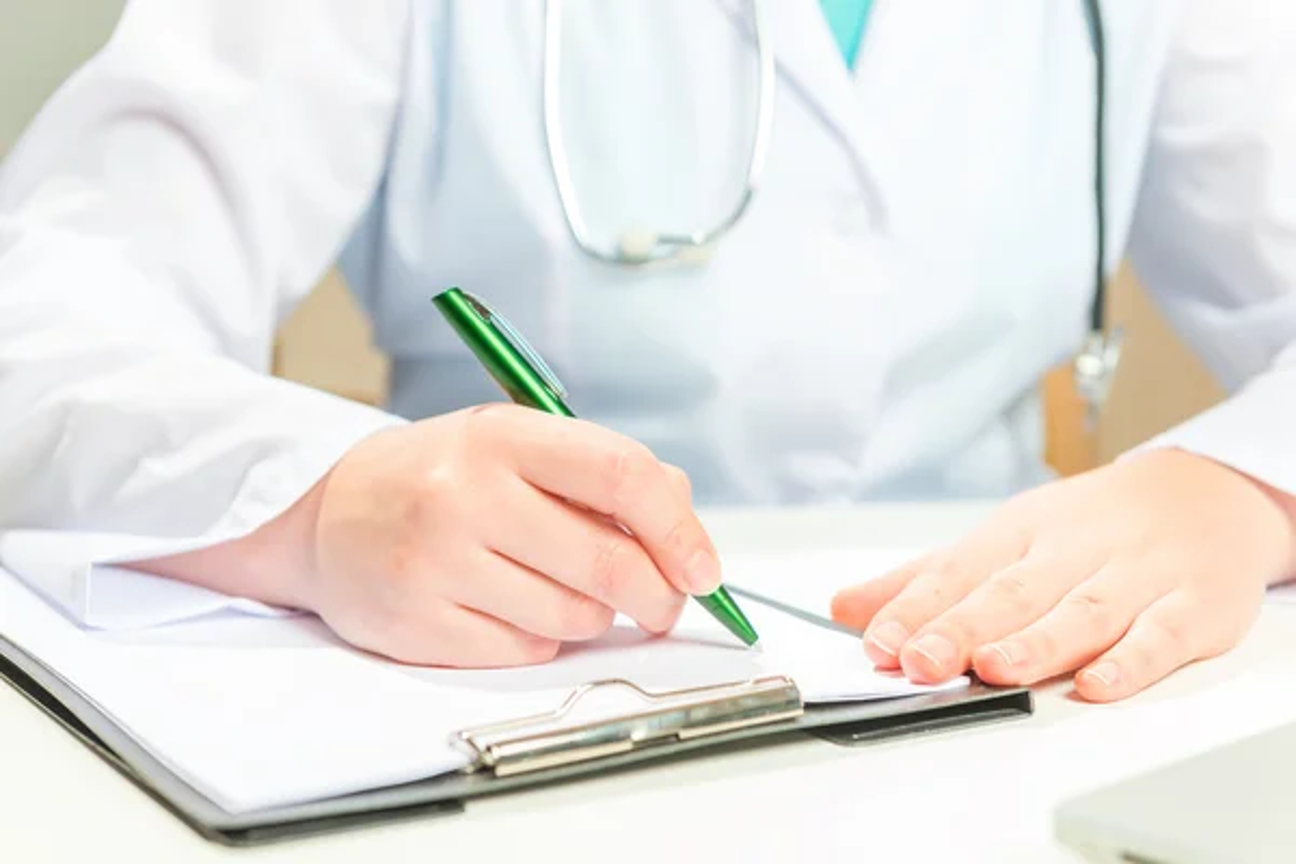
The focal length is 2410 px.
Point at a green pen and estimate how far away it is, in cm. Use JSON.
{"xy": [545, 396], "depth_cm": 69.6}
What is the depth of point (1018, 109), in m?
0.975
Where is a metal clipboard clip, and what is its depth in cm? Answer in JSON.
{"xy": [625, 729], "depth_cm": 58.7}
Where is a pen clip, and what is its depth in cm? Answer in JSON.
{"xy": [519, 344], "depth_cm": 70.0}
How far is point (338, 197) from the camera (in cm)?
89.4
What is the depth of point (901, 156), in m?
0.940
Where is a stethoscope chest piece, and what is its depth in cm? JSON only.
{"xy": [1096, 370], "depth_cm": 98.8}
